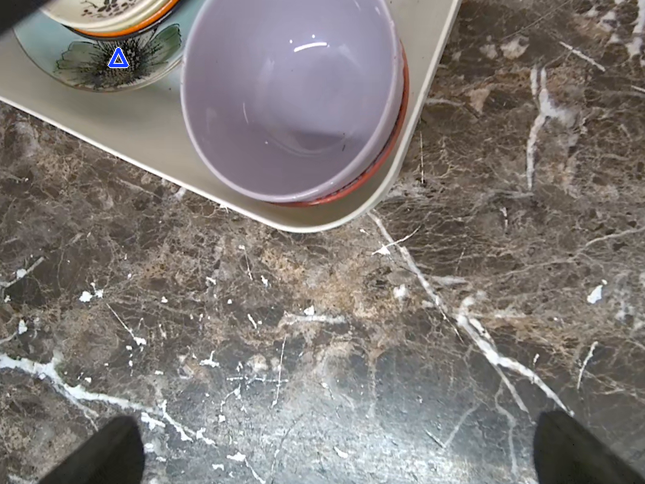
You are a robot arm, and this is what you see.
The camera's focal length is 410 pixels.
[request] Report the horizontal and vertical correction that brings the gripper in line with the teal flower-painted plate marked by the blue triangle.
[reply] The end effector points straight at the teal flower-painted plate marked by the blue triangle after shifting 6.3 inches to the left and 1.7 inches up.
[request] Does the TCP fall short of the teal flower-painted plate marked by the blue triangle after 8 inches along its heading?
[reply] yes
